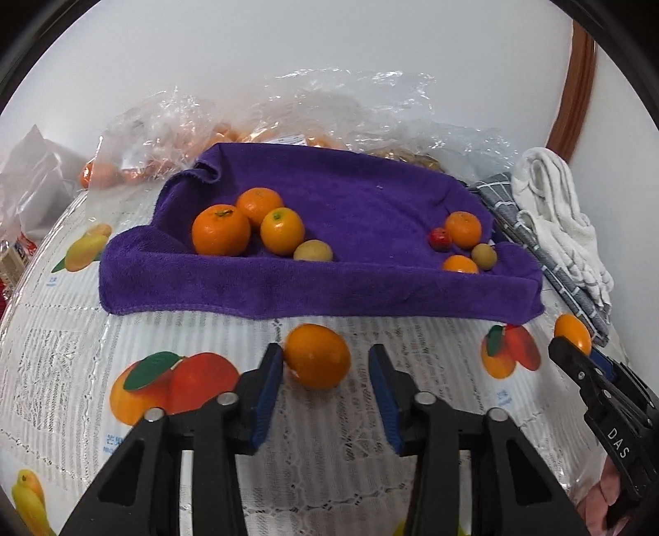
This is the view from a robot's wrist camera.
The distance from the camera to point (223,295) is 5.4 inches.
The distance from the camera to point (481,319) is 7.1 inches.
The distance from the camera to point (341,210) is 9.5 inches.
The distance from the camera to point (321,181) is 11.0 inches.
